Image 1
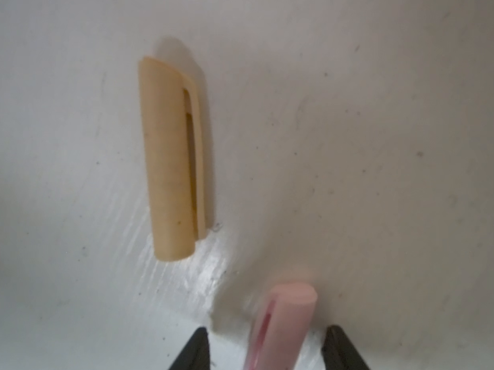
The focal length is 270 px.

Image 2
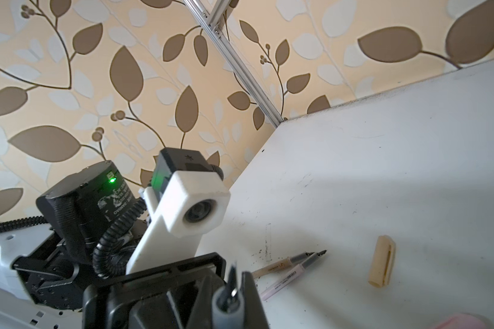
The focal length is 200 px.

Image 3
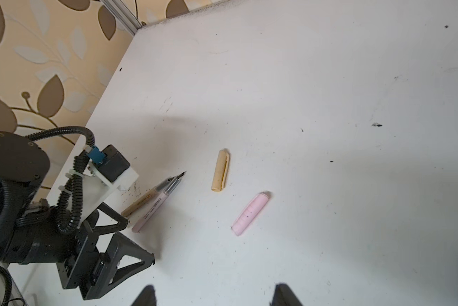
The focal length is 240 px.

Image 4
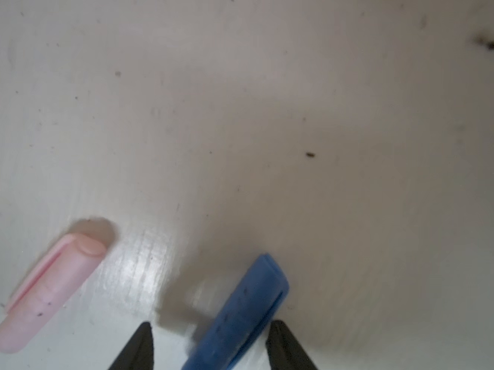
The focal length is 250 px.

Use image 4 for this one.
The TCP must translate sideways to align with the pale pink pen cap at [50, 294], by 2 inches left.
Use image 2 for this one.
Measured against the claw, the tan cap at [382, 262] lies right.
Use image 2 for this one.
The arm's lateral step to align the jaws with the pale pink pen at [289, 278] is 4 inches right.
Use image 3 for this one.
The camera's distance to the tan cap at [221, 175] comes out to 13 inches.
